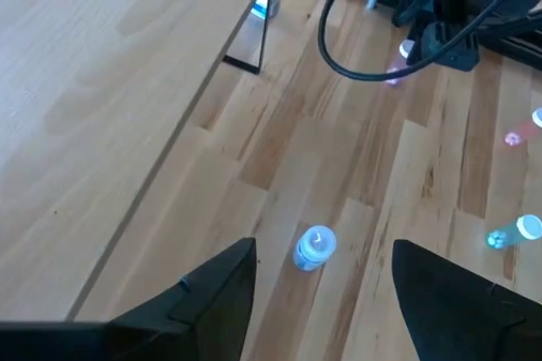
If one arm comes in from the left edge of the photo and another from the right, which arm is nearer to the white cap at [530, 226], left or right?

Right.

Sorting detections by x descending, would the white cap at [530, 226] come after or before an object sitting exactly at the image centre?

Before.

